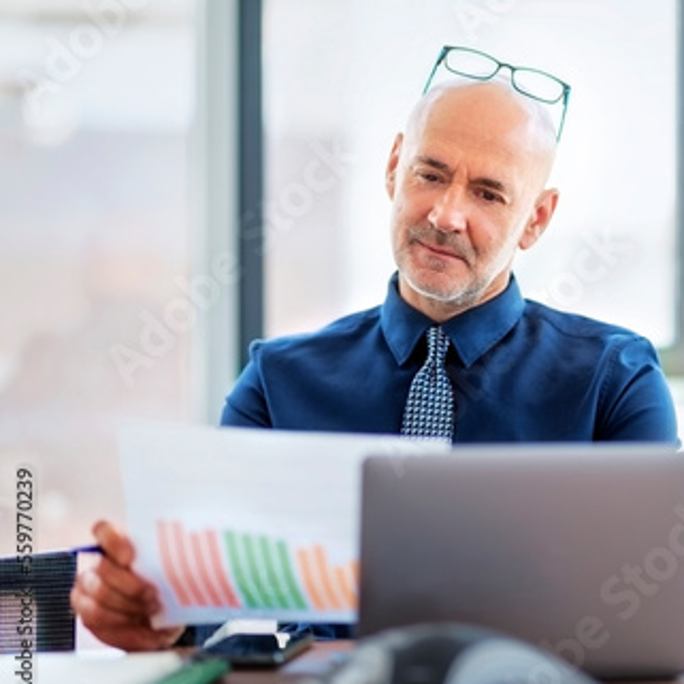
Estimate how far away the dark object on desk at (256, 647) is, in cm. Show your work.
Edge pixels: (200, 650), (310, 646)
True size: about 8.5 cm
Size in pixels = sqrt((310 - 200)^2 + (650 - 646)^2) = 110 px
Focal length: about 2510 px
Distance = focal length * true size / size in pixels = 2510 * 8.5 / 110 = 194.0 cm
